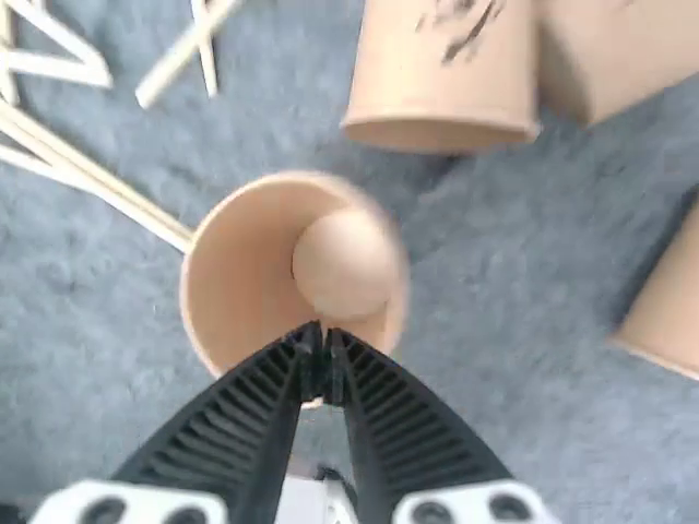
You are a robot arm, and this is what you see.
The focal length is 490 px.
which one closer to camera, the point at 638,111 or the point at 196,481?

The point at 196,481.

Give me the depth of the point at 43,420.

Around 25.8 cm.

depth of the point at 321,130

Around 22.1 cm.

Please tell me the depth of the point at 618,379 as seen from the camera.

Around 25.7 cm.

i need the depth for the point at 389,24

Around 16.1 cm.

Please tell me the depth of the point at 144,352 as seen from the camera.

Around 25.0 cm.

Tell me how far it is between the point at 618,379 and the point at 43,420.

Around 30.1 cm.

